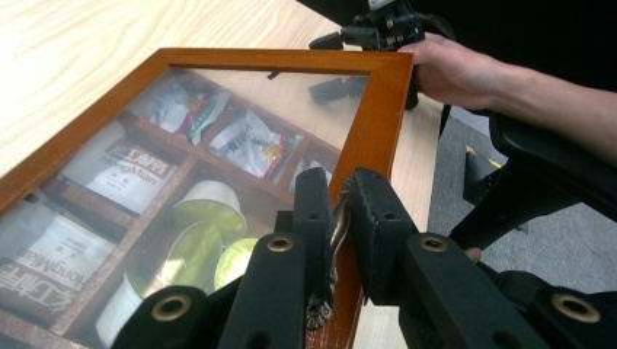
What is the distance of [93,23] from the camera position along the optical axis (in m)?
0.31

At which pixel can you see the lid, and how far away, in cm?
(379,109), 18.5 cm

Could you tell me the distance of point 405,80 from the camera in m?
0.20

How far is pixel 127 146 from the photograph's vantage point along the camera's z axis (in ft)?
0.66

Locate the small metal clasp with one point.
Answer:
(335, 234)

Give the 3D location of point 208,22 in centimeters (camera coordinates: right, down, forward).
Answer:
(-12.0, -18.3, 37.8)

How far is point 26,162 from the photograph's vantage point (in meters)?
0.18

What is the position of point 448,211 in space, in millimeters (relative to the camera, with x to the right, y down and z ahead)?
(600, 158, 1349)

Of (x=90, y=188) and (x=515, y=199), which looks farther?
(x=515, y=199)

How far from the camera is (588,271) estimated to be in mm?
1455

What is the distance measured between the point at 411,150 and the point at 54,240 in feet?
1.15

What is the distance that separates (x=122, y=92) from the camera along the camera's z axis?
0.743ft

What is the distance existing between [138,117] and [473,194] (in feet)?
4.97

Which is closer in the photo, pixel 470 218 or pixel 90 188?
pixel 90 188

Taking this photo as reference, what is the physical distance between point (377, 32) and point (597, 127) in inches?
10.43

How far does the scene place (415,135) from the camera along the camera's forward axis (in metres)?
0.41

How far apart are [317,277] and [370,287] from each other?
1.4 cm

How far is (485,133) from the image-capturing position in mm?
1784

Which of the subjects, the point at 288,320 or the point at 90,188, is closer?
the point at 288,320
